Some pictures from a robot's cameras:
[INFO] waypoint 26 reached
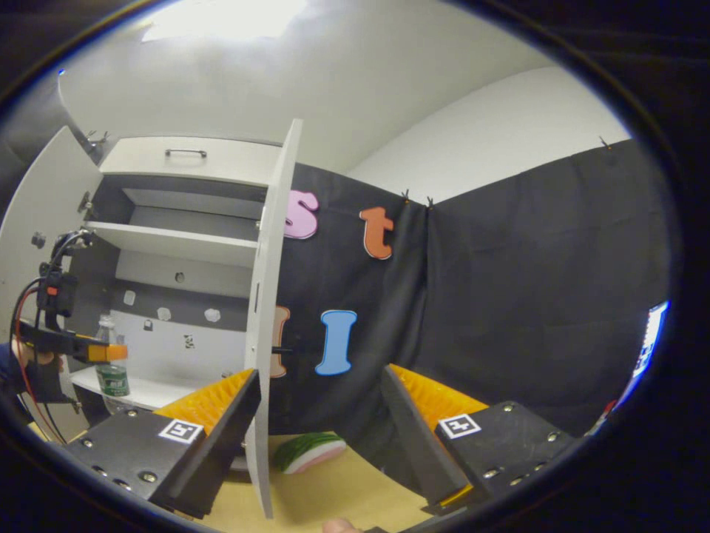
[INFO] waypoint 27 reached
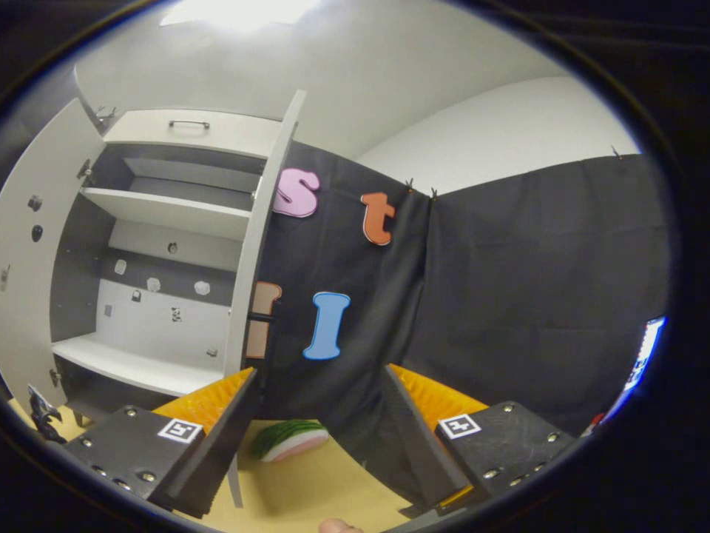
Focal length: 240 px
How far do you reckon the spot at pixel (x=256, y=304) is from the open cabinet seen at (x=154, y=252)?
Estimated: 15.3 in.

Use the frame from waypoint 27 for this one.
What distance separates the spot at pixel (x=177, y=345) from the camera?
20.5 in, roughly.

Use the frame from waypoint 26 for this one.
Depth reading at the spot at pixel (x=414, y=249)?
Looks like 42.9 in.

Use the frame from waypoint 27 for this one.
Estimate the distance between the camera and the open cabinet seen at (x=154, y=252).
Approximately 20.5 in.

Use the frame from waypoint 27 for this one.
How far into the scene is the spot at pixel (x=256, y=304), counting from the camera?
The spot at pixel (x=256, y=304) sits about 28.3 in away.

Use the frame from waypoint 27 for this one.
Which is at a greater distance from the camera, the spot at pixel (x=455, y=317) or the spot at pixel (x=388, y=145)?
That's the spot at pixel (x=388, y=145).

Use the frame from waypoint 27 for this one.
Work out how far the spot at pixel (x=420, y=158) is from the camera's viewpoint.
Maybe 60.7 in.

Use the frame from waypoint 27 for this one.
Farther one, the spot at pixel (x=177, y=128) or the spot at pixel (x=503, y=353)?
The spot at pixel (x=503, y=353) is farther.

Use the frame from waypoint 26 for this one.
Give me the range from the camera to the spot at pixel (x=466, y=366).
The camera is 30.0 in from the spot at pixel (x=466, y=366).

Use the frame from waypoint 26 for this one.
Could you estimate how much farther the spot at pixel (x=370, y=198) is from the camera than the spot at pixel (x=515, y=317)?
About 15.2 in.

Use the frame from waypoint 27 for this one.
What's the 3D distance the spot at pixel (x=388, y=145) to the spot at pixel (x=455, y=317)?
About 74.0 in, straight-line.

